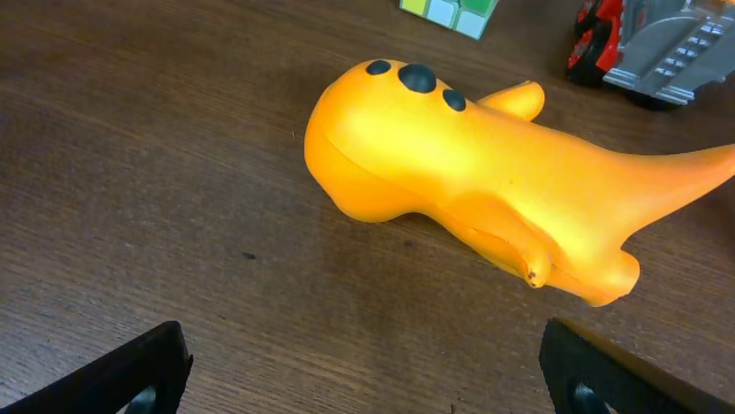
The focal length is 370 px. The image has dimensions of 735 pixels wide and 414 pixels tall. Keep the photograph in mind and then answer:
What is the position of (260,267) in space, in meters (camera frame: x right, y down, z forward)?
(-0.050, 0.027, 0.171)

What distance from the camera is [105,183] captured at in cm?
18.1

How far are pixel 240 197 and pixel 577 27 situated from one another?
0.24m

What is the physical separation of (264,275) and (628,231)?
0.484 feet

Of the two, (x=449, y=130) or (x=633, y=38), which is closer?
(x=449, y=130)

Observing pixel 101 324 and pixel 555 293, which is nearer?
pixel 101 324

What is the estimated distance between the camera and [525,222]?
0.418 feet

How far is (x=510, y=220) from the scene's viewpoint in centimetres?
12.3

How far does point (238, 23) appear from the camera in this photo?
229 mm

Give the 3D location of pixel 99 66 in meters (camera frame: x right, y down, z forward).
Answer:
(-0.152, -0.080, 0.209)

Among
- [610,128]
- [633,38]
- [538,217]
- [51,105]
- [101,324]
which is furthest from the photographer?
[610,128]

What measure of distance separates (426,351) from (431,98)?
105 mm

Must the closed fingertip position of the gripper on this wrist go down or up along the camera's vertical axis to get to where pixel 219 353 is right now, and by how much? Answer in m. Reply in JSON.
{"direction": "down", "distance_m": 0.027}

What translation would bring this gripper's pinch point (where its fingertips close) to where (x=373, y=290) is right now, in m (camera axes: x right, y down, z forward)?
(0.003, 0.004, 0.075)

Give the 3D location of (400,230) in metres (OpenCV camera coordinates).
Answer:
(0.015, 0.011, 0.183)

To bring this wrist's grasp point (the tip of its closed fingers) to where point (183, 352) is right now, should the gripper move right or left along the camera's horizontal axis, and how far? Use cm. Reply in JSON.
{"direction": "left", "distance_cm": 4.6}

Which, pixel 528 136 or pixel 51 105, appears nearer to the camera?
pixel 528 136

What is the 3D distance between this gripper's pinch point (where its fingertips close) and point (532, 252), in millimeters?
57

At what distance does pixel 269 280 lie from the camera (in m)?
0.17

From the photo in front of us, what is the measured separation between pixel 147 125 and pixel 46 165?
0.163 feet

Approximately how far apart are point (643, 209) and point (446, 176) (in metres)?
0.07

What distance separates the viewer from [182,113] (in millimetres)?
200

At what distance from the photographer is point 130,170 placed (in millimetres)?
185

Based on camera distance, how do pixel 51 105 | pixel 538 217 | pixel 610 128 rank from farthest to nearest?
pixel 610 128
pixel 51 105
pixel 538 217

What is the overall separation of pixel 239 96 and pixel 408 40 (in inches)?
4.30

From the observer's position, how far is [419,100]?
12.8 centimetres

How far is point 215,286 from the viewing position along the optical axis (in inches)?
6.53
